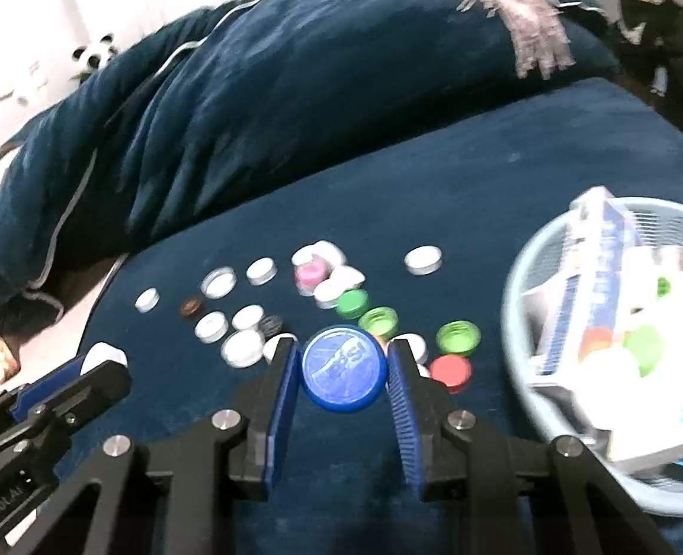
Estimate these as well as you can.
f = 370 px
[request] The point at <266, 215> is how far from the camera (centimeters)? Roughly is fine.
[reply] Around 52 centimeters
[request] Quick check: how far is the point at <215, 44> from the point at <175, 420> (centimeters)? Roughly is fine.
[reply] Around 57 centimeters
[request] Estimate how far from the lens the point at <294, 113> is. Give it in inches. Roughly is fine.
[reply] Around 20 inches
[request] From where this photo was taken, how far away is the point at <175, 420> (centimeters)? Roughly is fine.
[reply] Around 30 centimeters
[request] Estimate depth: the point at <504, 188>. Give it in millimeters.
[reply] Around 415 millimeters
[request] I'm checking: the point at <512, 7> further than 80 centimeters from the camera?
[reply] No
